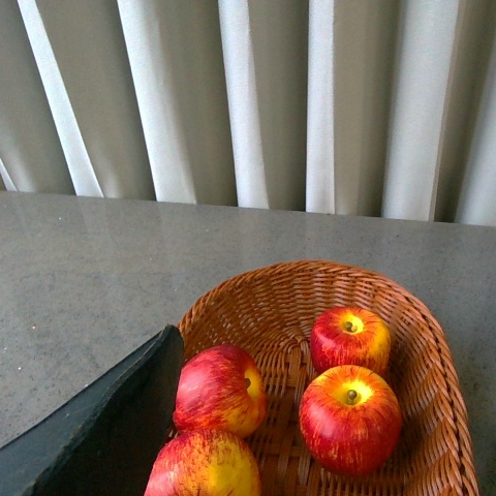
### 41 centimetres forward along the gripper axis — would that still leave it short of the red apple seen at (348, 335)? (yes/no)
No.

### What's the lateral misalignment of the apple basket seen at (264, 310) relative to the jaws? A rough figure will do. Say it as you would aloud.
Left: five centimetres.

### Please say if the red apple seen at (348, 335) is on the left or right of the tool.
Right.

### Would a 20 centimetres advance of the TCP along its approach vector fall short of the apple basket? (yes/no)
Yes.

